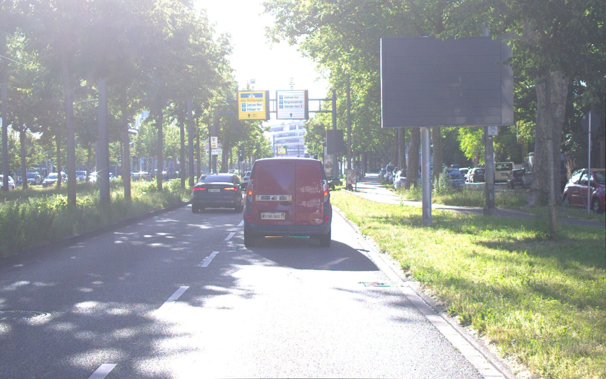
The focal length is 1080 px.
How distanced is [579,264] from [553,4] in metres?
5.59

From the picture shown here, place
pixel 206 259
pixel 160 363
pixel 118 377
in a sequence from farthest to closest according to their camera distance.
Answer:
pixel 206 259
pixel 160 363
pixel 118 377

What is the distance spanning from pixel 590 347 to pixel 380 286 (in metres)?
6.42

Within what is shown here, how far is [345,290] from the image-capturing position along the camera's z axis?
1437 cm

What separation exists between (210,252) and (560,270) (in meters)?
7.57

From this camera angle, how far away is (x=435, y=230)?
2460 cm

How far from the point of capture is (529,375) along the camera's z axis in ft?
26.4

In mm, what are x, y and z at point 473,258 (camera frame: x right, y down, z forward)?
(2713, 1135, 16993)

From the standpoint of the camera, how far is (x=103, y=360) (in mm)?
8716

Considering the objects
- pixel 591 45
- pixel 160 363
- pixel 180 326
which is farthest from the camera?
pixel 591 45

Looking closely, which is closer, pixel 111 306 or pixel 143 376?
pixel 143 376

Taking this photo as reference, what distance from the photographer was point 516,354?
877 centimetres

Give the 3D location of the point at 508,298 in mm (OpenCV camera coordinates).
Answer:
(2302, 1248, 12010)

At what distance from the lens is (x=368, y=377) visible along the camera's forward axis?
818 centimetres

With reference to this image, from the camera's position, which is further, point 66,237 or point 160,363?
point 66,237

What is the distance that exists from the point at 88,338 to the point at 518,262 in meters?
7.77

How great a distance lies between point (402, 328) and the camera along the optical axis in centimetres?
1084

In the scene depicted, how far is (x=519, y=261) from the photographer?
624 inches

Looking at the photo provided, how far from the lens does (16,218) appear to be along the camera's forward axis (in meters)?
19.0

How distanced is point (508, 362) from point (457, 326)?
7.45 feet

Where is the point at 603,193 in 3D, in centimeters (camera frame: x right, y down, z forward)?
(918, 23, 3277)

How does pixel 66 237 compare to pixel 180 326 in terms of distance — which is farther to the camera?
pixel 66 237

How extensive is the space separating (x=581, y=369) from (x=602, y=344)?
1423 millimetres
